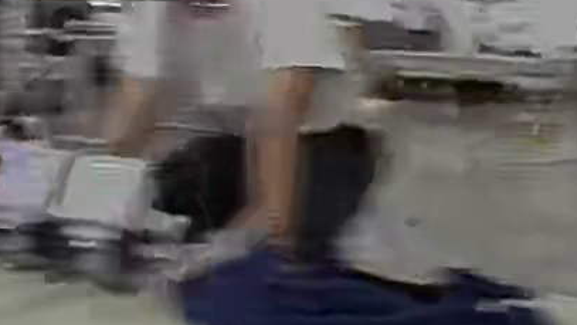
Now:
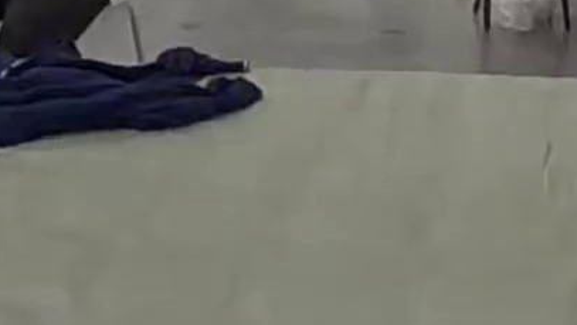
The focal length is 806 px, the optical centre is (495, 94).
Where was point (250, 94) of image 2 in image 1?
[536, 324]
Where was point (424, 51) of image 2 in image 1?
out of view
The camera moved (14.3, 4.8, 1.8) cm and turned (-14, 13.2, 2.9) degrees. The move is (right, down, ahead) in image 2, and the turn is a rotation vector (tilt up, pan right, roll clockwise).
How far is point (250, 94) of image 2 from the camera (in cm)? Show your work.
Same point in image 1: (536, 324)
Lens distortion: too large to triangulate
Depth ≈ 100.2 cm
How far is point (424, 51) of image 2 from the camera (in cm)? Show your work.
Same point in image 1: out of view, so can't triangulate
Depth ≈ 311.1 cm
